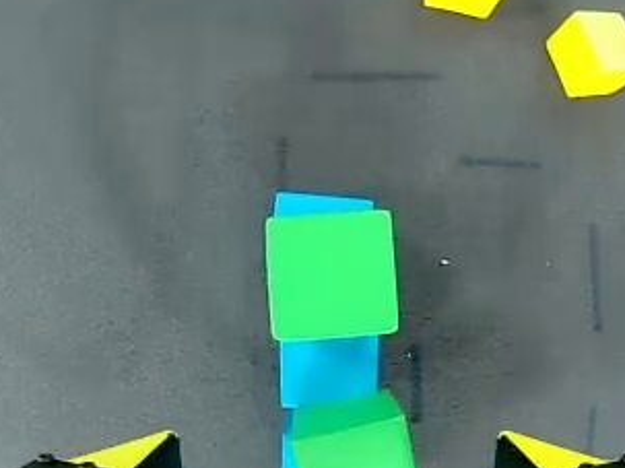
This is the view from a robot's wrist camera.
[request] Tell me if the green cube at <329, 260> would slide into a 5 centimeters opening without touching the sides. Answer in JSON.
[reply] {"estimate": true}
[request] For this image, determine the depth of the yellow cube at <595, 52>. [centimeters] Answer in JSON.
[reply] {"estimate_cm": 13.8}
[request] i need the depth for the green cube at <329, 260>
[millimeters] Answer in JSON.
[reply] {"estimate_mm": 101}
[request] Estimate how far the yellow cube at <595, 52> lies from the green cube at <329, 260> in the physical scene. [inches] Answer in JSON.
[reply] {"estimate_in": 5.6}
